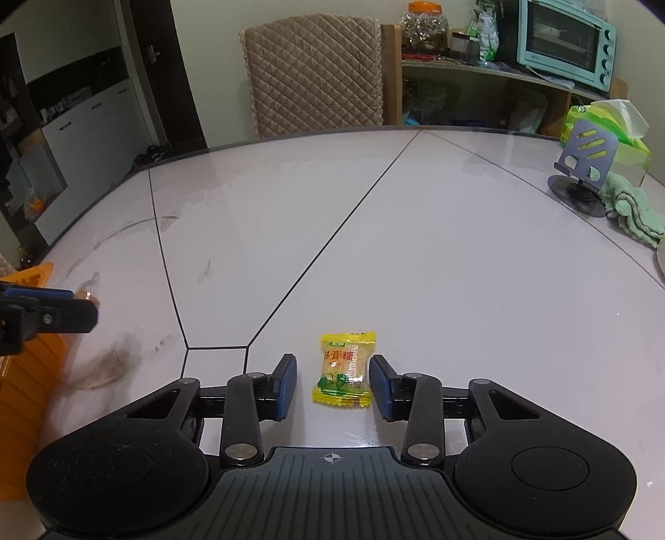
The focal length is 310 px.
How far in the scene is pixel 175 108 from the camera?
90.38 inches

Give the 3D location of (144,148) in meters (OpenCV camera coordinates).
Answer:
(-1.764, -1.309, 2.313)

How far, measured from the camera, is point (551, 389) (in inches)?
5.82

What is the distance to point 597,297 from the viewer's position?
185mm

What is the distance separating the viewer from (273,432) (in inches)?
6.05

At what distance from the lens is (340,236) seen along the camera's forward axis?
253mm

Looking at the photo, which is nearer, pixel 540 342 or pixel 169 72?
pixel 540 342

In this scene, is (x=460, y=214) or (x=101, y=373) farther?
(x=460, y=214)

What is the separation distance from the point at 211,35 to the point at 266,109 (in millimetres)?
455

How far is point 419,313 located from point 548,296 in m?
0.11

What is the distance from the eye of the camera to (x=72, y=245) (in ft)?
1.02

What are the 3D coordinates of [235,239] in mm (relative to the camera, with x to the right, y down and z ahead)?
(-87, -43, 266)

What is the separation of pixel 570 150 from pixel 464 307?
9.52 inches

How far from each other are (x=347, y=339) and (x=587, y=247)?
250mm

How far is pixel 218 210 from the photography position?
0.989ft

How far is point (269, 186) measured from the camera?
321 millimetres

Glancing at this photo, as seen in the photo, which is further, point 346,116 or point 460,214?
point 346,116

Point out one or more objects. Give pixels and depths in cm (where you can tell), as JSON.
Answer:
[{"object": "yellow packet", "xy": [343, 370], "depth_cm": 16.2}, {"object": "folded green cloth", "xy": [632, 208]}, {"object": "green tissue pack", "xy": [603, 125]}, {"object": "grey phone stand", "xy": [586, 158]}, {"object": "light blue oven", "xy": [565, 42]}]
